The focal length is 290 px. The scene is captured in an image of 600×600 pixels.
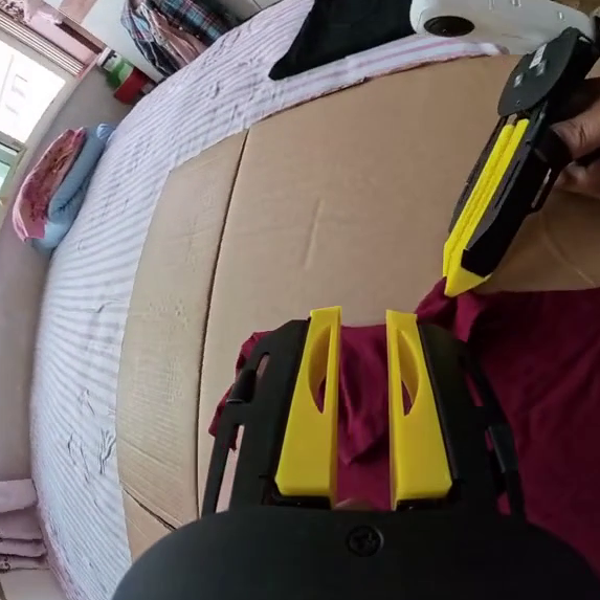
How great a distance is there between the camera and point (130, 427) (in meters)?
0.827

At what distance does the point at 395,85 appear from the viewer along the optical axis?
1.913 feet

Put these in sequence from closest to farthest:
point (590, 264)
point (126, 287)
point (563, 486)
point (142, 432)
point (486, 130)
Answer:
point (563, 486), point (590, 264), point (486, 130), point (142, 432), point (126, 287)

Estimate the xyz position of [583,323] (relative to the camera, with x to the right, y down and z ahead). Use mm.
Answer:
(391, 28, 285)

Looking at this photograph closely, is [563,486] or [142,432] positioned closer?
[563,486]

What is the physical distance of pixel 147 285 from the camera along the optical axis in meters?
0.941

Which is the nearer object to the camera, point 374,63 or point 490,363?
point 490,363

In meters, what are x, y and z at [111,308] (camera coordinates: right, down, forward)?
(-0.844, 0.027, 1.198)

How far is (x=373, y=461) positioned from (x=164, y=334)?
2.149 ft

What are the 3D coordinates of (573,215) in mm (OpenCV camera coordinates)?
(420, -144, 323)

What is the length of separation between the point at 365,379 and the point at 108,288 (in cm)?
133.1

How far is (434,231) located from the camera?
1.482 feet

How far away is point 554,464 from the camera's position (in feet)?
0.840

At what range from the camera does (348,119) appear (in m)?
0.632

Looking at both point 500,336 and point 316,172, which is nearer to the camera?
point 500,336

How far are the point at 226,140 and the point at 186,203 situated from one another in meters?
0.246

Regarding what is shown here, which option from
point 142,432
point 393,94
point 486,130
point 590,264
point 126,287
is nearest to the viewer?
point 590,264

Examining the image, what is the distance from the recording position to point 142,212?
125.3 cm

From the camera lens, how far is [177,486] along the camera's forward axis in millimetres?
647

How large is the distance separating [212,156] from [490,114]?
2.766 ft

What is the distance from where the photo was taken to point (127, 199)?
1.471 meters

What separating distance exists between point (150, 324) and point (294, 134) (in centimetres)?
68.4

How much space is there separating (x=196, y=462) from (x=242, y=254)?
502 millimetres
